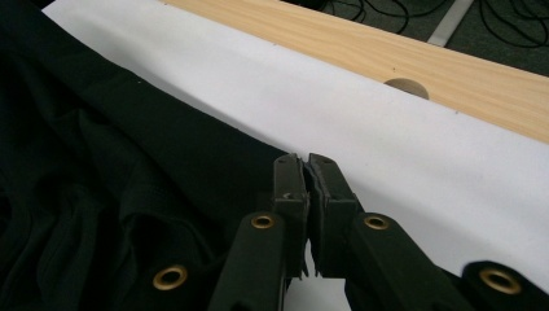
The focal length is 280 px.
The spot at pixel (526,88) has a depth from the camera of 265 millimetres.
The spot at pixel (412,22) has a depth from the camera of 1282 millimetres.
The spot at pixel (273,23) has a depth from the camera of 377 millimetres.
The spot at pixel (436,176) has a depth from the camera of 216 millimetres.
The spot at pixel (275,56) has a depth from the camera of 313 millimetres.
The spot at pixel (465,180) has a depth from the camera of 211 millimetres.
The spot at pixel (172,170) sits 220 millimetres from the camera.
